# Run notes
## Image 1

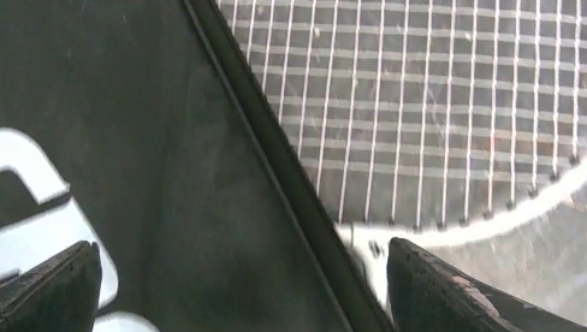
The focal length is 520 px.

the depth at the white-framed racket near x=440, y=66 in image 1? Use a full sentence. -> Looking through the camera, the white-framed racket near x=440, y=66 in image 1 is about 8.8 inches away.
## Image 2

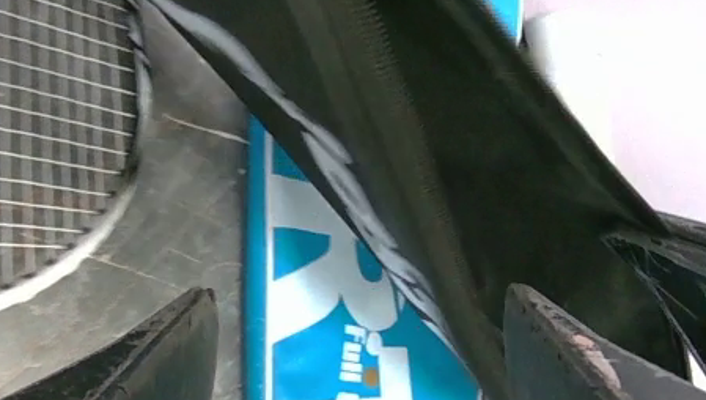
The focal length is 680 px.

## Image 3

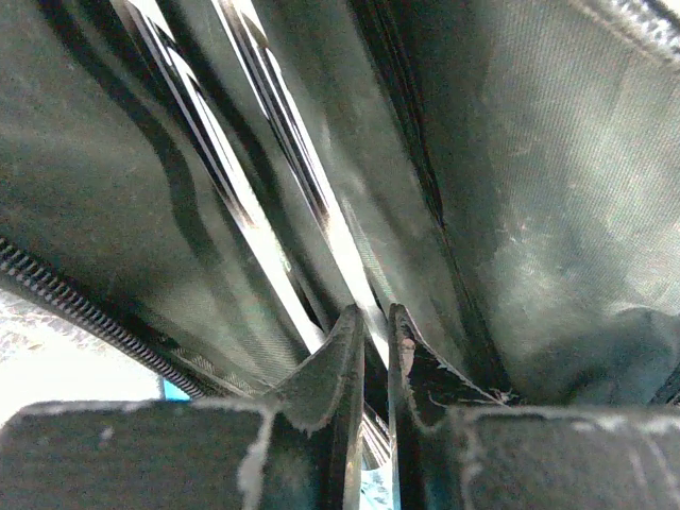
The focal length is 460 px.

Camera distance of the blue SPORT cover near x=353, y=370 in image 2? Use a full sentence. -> The distance from the camera to the blue SPORT cover near x=353, y=370 in image 2 comes out to 14.4 inches.
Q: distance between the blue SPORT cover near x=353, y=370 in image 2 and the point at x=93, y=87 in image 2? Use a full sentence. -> The real-world distance between the blue SPORT cover near x=353, y=370 in image 2 and the point at x=93, y=87 in image 2 is approximately 7.6 inches.
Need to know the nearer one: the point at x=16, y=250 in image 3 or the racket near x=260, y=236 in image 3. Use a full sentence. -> Between the point at x=16, y=250 in image 3 and the racket near x=260, y=236 in image 3, the one that comes first in depth is the point at x=16, y=250 in image 3.
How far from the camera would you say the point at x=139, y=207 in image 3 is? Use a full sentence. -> The z-distance from the camera to the point at x=139, y=207 in image 3 is 5.4 inches.
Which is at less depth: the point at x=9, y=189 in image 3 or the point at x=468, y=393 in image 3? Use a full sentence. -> Of the point at x=9, y=189 in image 3 and the point at x=468, y=393 in image 3, the one in front from the camera's view is the point at x=468, y=393 in image 3.
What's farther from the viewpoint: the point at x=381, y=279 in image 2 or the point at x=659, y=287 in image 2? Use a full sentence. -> For the point at x=381, y=279 in image 2 versus the point at x=659, y=287 in image 2, the deeper object is the point at x=381, y=279 in image 2.
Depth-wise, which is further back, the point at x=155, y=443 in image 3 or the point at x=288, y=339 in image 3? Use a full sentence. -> Given the point at x=155, y=443 in image 3 and the point at x=288, y=339 in image 3, the farther one from the lens is the point at x=288, y=339 in image 3.
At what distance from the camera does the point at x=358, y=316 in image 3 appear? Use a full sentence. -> The distance between the lens and the point at x=358, y=316 in image 3 is 5.2 inches.
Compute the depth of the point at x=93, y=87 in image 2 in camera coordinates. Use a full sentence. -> The point at x=93, y=87 in image 2 has a depth from the camera of 12.0 inches.
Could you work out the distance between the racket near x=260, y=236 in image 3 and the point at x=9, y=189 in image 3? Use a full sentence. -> A straight line from the racket near x=260, y=236 in image 3 to the point at x=9, y=189 in image 3 would be 2.7 inches long.
